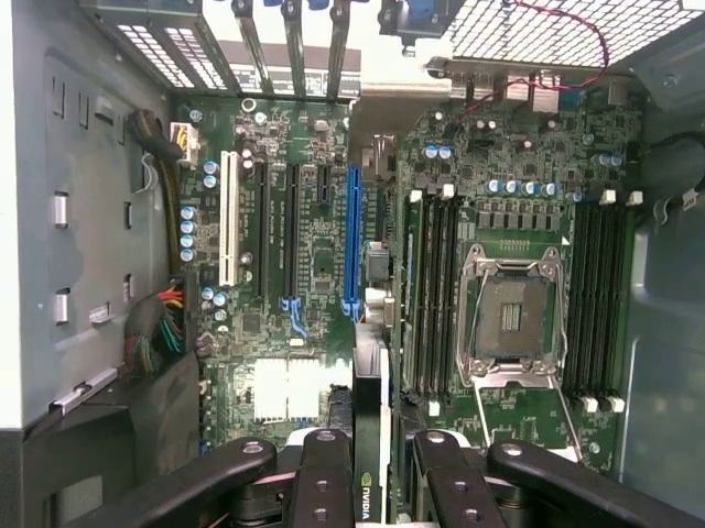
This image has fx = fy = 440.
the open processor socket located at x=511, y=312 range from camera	12 inches.
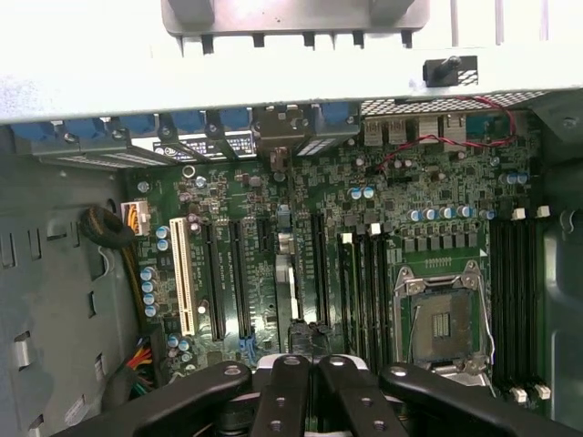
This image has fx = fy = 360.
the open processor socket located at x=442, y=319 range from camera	11 inches.
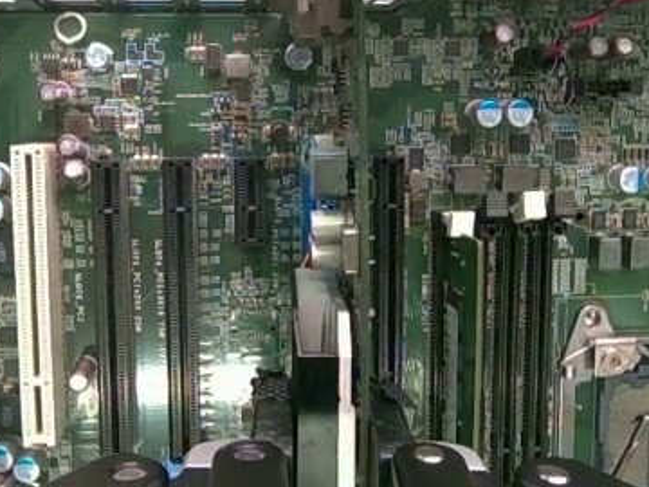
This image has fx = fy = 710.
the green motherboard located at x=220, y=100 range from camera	8 inches.
